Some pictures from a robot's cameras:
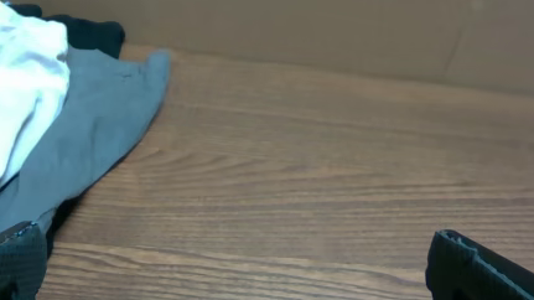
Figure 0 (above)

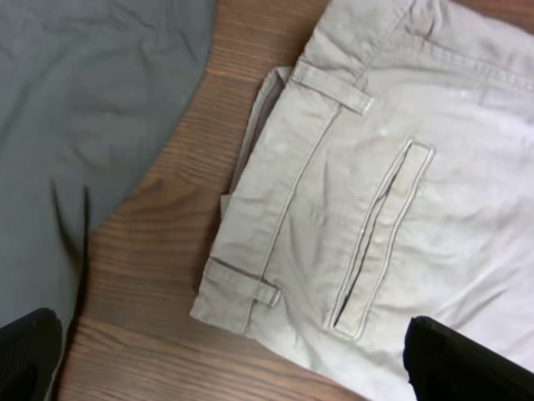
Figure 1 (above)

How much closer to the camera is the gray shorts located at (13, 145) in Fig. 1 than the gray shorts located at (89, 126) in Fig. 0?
10.0cm
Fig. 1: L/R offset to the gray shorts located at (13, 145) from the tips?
15.8cm to the left
